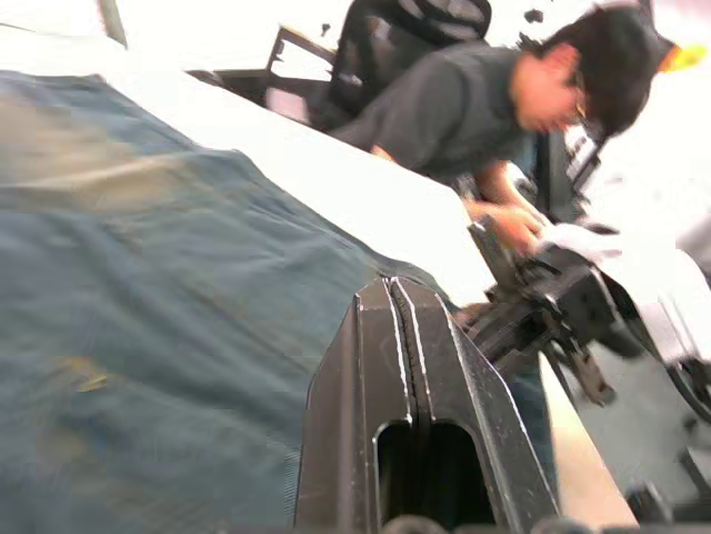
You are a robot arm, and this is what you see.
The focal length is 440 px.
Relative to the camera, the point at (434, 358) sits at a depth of 6.6 cm.
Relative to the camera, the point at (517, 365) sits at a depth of 24.5 cm.
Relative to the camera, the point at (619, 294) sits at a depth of 21.0 cm.
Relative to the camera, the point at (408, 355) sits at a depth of 6.7 cm.
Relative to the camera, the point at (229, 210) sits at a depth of 32.9 cm.
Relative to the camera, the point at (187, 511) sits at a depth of 14.6 cm.
